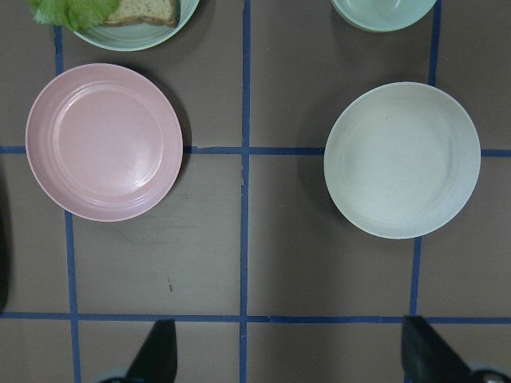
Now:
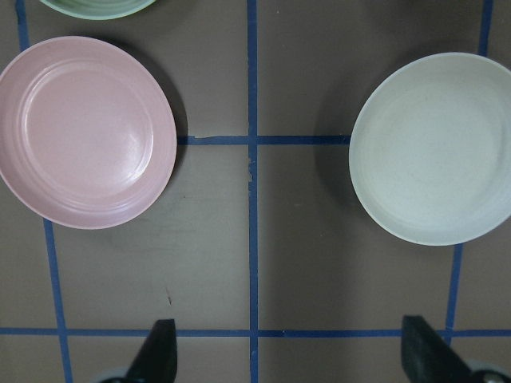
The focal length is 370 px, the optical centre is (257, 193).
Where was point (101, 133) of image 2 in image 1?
[119, 142]
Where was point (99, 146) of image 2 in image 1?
[117, 153]
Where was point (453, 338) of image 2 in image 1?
hidden
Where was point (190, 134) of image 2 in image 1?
[193, 145]
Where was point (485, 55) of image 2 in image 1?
[434, 85]
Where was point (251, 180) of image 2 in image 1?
[243, 184]
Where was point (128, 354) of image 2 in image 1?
[131, 338]
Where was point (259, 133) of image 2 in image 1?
[250, 145]
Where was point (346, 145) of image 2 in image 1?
[322, 155]
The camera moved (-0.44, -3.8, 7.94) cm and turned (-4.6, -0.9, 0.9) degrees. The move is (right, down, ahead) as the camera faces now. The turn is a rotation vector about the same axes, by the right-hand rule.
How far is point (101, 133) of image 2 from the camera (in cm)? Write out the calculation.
Same point in image 1: (119, 142)
Lens distortion: small
With the camera's turn undone = (119, 142) rotated by (4.6, 0.9, -0.9) degrees = (123, 114)
Parallax in x = 123 − 101 = 22 px
Pixels from centre = 123 − 257 = -134 px
Depth = (focal length × move right − pixels from centre × move ahead) / parallax = (370 × (-0.44) − (-134) × 7.94) / 22 = (-162.8 − (-1063.96)) / 22 = 901.16 / 22 = 41.0 cm
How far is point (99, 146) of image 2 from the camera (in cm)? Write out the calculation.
Same point in image 1: (117, 153)
Lens distortion: small
With the camera's turn undone = (117, 153) rotated by (4.6, 0.9, -0.9) degrees = (121, 125)
Parallax in x = 121 − 99 = 22 px
Pixels from centre = 121 − 257 = -136 px
Depth = (focal length × move right − pixels from centre × move ahead) / parallax = (370 × (-0.44) − (-136) × 7.94) / 22 = (-162.8 − (-1079.84)) / 22 = 917.04 / 22 = 41.7 cm
